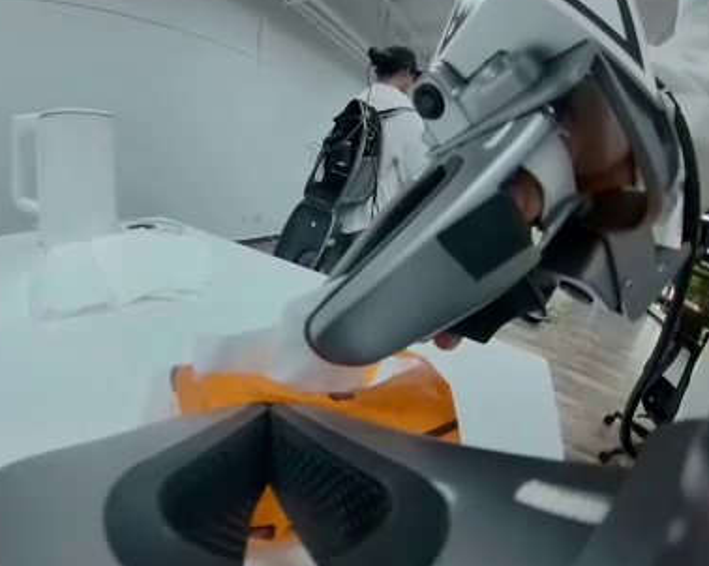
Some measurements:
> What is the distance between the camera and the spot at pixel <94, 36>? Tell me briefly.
Looks like 3.1ft.
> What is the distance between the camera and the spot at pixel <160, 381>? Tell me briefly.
Looks like 0.6ft.
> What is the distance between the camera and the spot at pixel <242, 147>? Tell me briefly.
Looks like 7.9ft.
